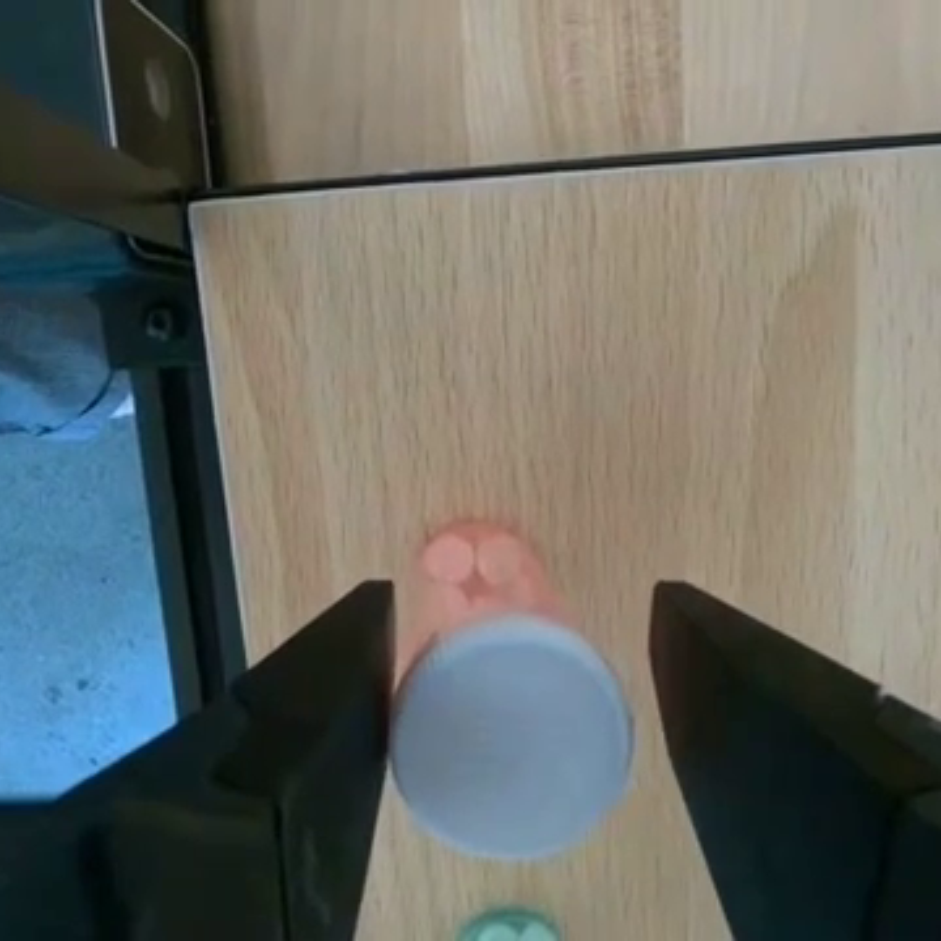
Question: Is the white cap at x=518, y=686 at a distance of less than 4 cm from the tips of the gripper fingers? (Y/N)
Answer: Y

